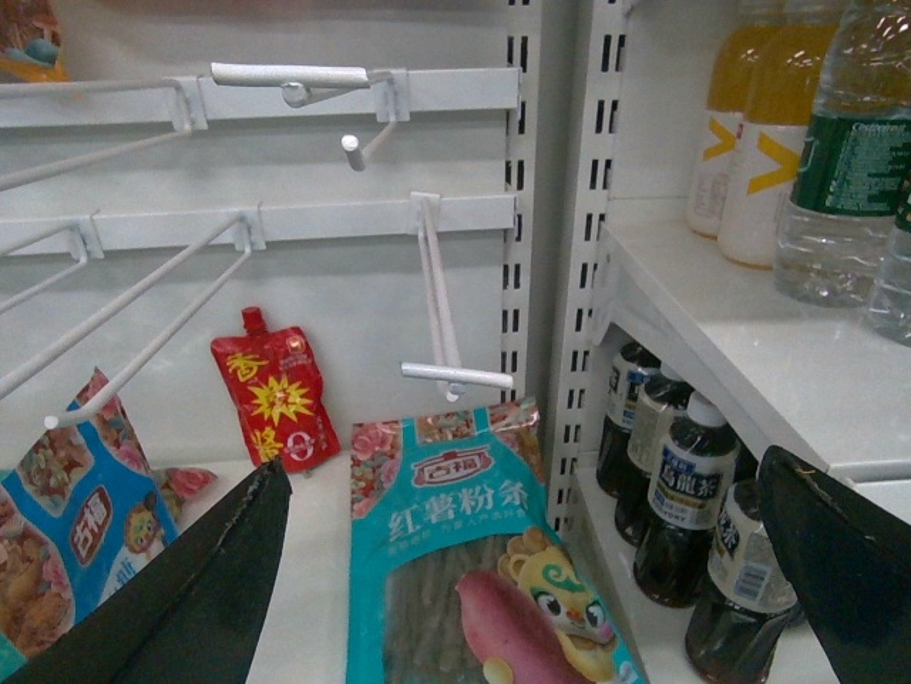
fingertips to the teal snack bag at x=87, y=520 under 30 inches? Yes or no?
yes
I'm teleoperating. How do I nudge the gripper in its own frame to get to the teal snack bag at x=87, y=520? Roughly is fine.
9 inches to the left, 7 inches down, 6 inches forward
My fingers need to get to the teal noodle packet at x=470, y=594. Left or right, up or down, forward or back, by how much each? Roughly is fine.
0 inches to the left, 11 inches down, 8 inches forward
